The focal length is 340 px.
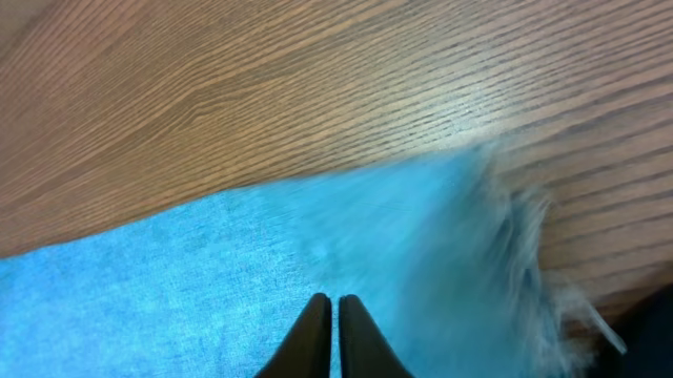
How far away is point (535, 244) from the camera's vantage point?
7.01 inches

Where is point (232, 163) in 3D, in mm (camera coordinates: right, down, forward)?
(-75, -18, 256)

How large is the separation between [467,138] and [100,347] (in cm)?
38.6

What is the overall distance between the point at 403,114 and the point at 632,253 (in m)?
0.133

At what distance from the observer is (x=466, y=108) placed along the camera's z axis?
188mm

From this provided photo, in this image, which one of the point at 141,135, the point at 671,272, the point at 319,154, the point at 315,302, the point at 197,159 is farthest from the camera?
the point at 141,135

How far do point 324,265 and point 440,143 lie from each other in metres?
0.107

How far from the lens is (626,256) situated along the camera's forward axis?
0.536 ft

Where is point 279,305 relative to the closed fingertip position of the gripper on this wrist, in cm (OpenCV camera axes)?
(-3.9, 4.9, 14.8)

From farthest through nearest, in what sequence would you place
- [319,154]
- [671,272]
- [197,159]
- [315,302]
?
[197,159] > [319,154] > [671,272] > [315,302]

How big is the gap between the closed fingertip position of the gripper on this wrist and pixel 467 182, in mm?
126

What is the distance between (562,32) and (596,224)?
0.319ft

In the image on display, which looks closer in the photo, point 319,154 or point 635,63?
point 635,63

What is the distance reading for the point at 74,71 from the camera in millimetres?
326

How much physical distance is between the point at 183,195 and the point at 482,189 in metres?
0.224

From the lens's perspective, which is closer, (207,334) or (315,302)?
(315,302)

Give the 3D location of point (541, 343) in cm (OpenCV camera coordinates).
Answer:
(10.8, 8.2, 17.6)

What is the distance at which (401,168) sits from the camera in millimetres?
205

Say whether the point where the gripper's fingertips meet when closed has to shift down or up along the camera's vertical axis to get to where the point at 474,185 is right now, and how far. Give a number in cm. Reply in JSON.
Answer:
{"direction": "up", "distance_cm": 3.6}

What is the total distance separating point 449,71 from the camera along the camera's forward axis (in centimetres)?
19.1

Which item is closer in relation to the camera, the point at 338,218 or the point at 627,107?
the point at 627,107

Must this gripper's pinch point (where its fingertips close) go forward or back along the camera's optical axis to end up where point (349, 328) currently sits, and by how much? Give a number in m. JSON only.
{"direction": "back", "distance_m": 0.024}

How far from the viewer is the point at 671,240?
0.156 m

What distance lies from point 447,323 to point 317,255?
9.0 cm

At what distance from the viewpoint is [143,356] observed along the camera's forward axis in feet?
1.009

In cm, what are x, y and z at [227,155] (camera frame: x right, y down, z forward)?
(-8.0, -2.4, 25.7)

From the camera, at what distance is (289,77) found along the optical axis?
0.760 ft
